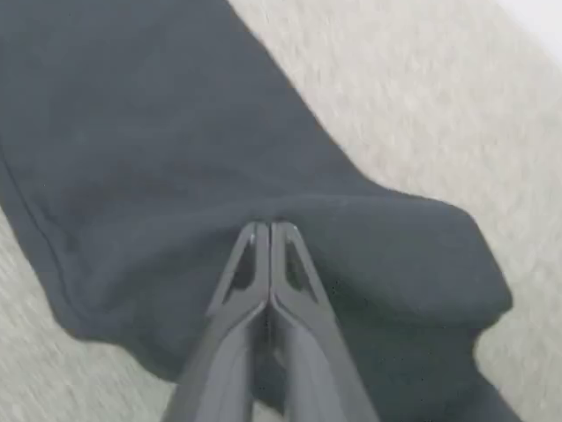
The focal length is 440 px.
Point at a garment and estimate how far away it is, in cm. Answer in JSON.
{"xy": [156, 143], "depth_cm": 14.5}
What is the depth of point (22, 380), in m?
0.123
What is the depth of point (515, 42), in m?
0.210
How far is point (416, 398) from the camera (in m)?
0.135
